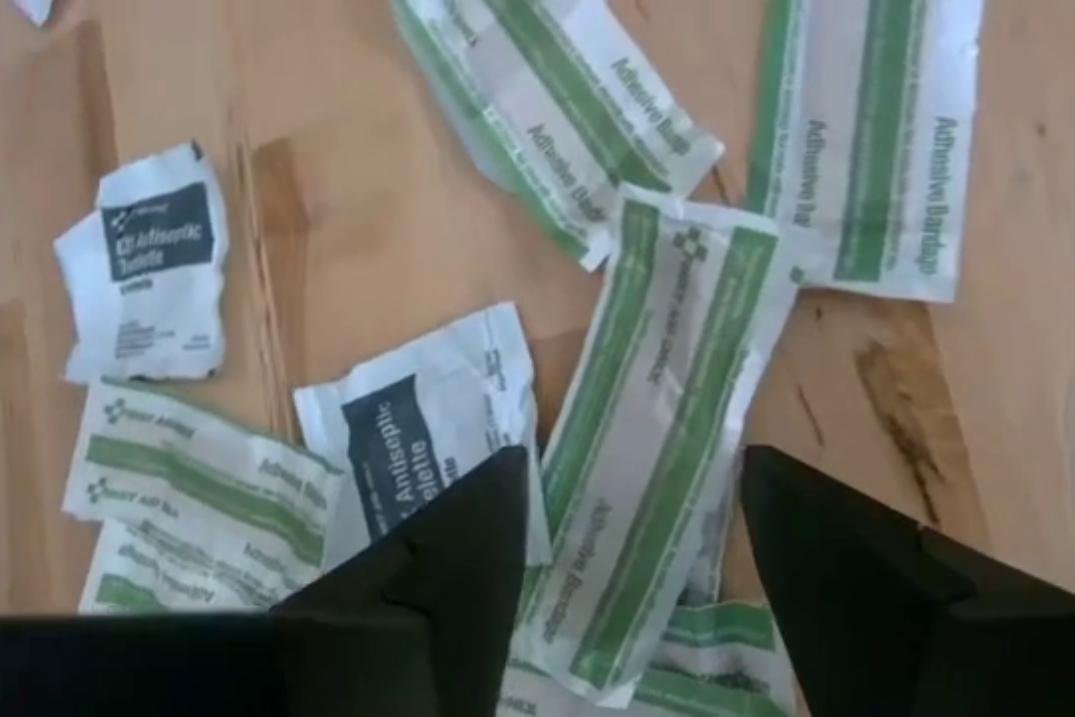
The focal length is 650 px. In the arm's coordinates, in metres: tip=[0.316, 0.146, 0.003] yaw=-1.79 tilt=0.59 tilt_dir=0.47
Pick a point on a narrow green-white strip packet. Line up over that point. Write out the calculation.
Narrow green-white strip packet: pixel (870, 60)
Where the gripper would land: (660, 463)
Error right in the image ≈ 0.038 m
Error up in the image ≈ 0.070 m
Image right, in the arm's axes = (cos(yaw), sin(yaw)) = (cos(-1.79), sin(-1.79)) = (-0.217, -0.976)
Image up, in the arm's axes = (-sin(yaw), cos(yaw)) = (0.976, -0.217)
Move = error right × image right + error up × image up = 0.038 × (-0.217, -0.976) + 0.070 × (0.976, -0.217) = (0.060, -0.052) m
New position = tip + move = (0.316, 0.146) + (0.060, -0.052) = (0.376, 0.094) m
Length of the move = √(0.060² + (-0.052)²) = 0.079 m
Lined up before the move (within 0.02 m)? 0.079 ≥ 0.02, so no
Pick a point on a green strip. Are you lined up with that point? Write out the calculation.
Green strip: pixel (194, 478)
Where the gripper would land: (660, 463)
Error right in the image ≈ -0.110 m
Error up in the image ≈ -0.007 m
Image right, in the arm's axes = (cos(yaw), sin(yaw)) = (cos(-1.79), sin(-1.79)) = (-0.217, -0.976)
Image up, in the arm's axes = (-sin(yaw), cos(yaw)) = (0.976, -0.217)
Move = error right × image right + error up × image up = -0.110 × (-0.217, -0.976) + (-0.007) × (0.976, -0.217) = (0.017, 0.109) m
New position = tip + move = (0.316, 0.146) + (0.017, 0.109) = (0.333, 0.255) m
Length of the move = √(0.017² + 0.109²) = 0.110 m
Lined up (within 0.02 m)? 0.110 ≥ 0.02, so no
